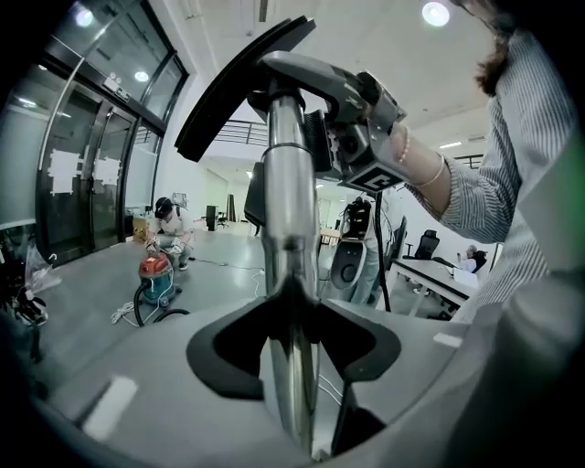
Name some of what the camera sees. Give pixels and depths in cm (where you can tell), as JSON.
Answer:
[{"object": "chrome wand", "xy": [285, 211]}, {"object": "person", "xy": [172, 229], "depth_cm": 143.0}, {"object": "floor nozzle", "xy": [245, 87]}]

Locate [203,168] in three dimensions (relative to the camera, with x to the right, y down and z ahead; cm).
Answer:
(-343.3, -241.0, 455.8)

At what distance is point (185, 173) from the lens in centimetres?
339.6

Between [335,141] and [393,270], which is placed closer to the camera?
[335,141]

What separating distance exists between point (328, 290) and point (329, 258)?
1562 millimetres

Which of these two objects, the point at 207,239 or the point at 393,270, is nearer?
the point at 393,270

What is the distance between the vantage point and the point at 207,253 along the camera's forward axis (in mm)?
2378

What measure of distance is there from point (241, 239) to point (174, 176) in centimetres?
260.5

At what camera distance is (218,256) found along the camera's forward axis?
2.376m

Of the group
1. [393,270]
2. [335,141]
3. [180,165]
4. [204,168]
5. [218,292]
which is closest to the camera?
[335,141]

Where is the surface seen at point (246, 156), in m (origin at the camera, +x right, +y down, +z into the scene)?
(-1.440, -2.339, 3.946)

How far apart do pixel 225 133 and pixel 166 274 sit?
4.667 meters

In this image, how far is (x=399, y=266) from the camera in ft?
2.676

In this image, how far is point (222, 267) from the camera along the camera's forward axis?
1.974 meters

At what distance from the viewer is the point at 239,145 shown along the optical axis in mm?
3849

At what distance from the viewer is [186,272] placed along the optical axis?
156.5 centimetres

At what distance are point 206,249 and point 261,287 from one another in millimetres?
1681

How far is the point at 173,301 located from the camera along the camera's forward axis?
3.315 ft
